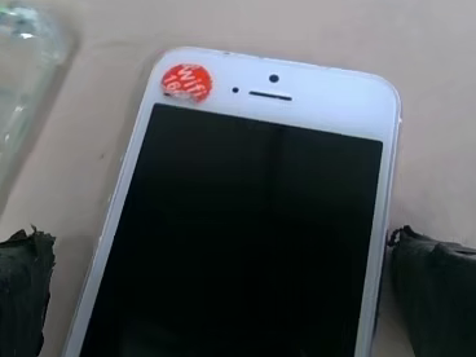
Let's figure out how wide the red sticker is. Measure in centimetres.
1 cm.
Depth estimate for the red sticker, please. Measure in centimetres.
12 cm.
